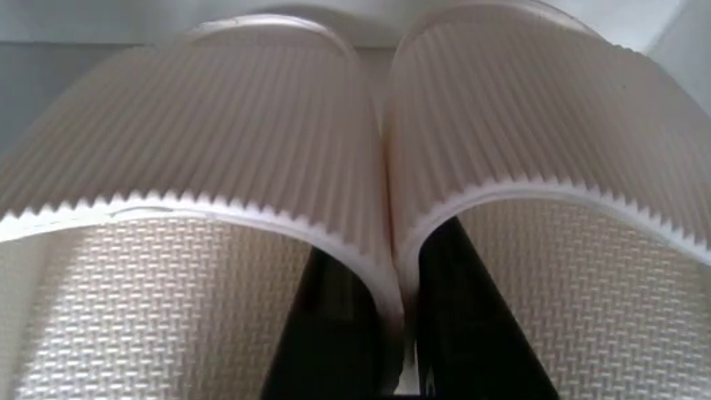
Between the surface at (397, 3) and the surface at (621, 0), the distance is 11.1 centimetres.
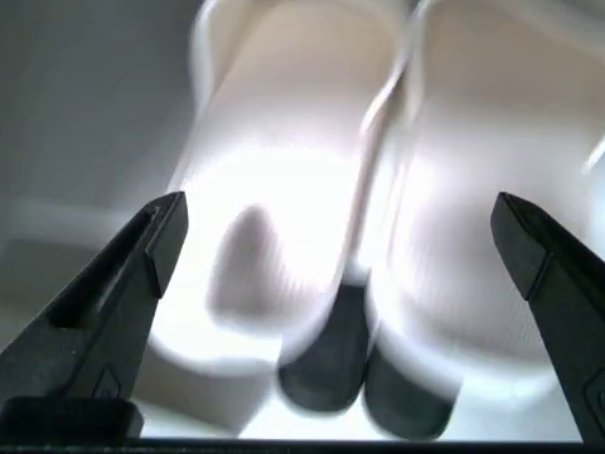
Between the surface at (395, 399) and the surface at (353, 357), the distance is 4.8 centimetres.
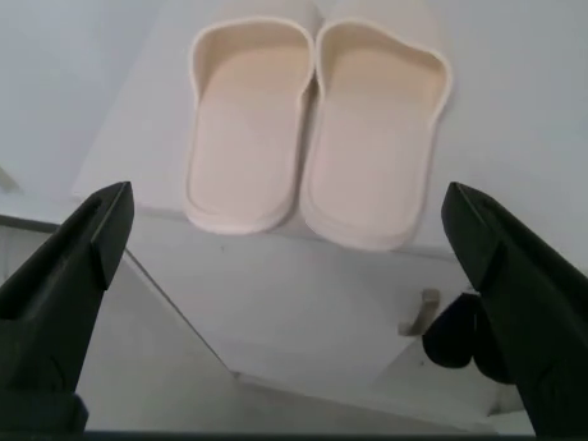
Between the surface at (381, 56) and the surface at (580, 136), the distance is 15.7 centimetres.
